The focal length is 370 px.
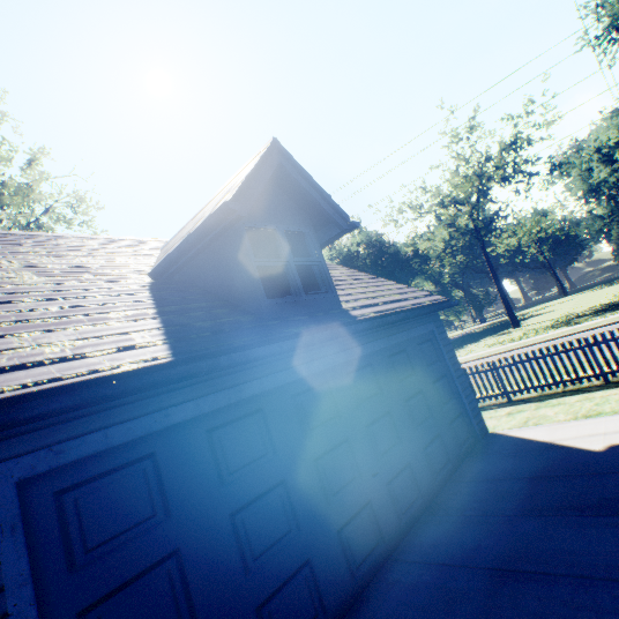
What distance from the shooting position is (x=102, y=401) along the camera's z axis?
3.12 metres

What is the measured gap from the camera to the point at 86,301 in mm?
4848

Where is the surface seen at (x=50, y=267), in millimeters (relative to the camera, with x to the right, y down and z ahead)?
(-4386, -721, 6000)

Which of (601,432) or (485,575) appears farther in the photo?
(601,432)

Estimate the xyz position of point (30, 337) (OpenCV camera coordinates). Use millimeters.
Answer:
(-2841, 282, 3627)

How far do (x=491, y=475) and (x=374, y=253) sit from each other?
59.5 m

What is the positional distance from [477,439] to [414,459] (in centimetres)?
309

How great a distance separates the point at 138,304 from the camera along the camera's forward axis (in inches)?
203

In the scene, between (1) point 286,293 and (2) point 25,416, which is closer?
(2) point 25,416

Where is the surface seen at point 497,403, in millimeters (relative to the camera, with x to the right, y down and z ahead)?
(5903, 2946, 12135)

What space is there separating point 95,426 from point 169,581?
156 cm

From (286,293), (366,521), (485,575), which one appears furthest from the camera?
(286,293)

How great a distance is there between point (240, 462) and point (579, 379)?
10625mm

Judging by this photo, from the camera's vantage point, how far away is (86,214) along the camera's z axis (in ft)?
87.0

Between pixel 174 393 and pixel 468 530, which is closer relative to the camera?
pixel 174 393

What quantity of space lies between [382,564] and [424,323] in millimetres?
5362

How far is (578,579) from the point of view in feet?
13.4

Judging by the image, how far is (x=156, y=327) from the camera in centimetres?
452

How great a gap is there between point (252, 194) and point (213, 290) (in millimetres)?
1838

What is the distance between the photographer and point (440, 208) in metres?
45.3

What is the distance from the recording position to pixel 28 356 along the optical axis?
3299 millimetres

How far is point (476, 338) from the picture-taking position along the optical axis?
43.1 m

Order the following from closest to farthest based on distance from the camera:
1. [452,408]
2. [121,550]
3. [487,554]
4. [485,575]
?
[121,550] < [485,575] < [487,554] < [452,408]
